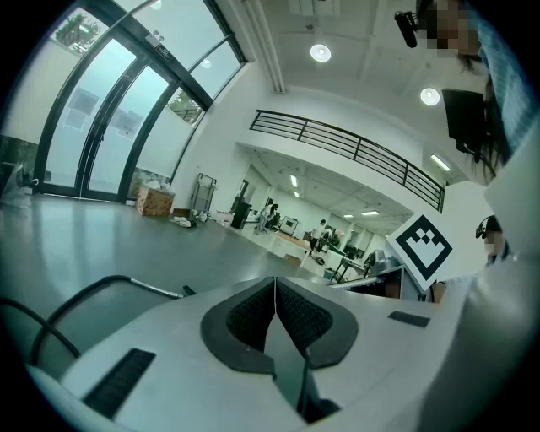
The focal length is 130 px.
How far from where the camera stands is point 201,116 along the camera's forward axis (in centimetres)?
218.4

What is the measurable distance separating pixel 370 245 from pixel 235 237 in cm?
827.7

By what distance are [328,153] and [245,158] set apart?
8.836 feet

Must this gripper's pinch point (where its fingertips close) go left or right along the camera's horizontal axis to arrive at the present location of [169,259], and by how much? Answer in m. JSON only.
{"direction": "left", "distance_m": 1.180}

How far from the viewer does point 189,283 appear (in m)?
1.004

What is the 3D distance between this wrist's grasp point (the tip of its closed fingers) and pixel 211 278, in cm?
147.2

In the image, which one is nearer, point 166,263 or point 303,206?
point 166,263

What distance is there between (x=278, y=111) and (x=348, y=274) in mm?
4953

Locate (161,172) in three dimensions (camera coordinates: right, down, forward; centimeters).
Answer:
(-229.5, -86.5, 201.7)

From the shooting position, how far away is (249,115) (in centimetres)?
316.8

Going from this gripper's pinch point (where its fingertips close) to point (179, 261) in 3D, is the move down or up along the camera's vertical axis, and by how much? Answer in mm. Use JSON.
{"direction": "down", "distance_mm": 472}

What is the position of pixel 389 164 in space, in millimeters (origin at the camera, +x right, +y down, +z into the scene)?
(2994, -1321, 2561)

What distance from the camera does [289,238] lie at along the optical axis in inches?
127.71

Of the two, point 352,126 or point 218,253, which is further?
point 352,126

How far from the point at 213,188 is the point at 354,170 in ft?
11.643

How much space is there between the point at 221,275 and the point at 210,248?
0.663 metres

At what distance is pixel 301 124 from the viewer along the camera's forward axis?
3024 mm

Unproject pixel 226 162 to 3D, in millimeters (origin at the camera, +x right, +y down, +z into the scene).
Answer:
(-1376, -1501, 3350)

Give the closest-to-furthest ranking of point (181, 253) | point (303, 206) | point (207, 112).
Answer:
point (181, 253), point (207, 112), point (303, 206)

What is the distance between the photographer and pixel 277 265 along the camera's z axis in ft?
7.884

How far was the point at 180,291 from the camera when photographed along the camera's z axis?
0.855 m

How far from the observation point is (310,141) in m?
3.003

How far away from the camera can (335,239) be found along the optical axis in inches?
286.50

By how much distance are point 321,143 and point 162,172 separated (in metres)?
3.721

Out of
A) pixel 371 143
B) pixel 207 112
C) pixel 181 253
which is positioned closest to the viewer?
pixel 181 253

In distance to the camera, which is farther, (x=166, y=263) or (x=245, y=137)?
(x=245, y=137)

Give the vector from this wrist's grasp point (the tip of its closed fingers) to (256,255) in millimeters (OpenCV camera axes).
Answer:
(-385, 745, 2354)
